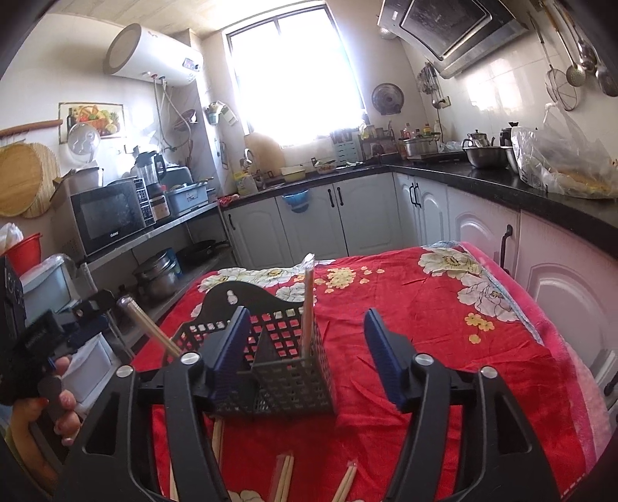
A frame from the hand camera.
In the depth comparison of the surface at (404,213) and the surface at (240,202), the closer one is the surface at (404,213).
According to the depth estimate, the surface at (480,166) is 1.9 ft from the camera.
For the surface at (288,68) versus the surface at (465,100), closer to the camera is the surface at (465,100).
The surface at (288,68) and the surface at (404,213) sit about 5.9 ft from each other.
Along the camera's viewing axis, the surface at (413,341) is 1.0 ft out.
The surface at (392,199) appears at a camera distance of 5.0 ft.
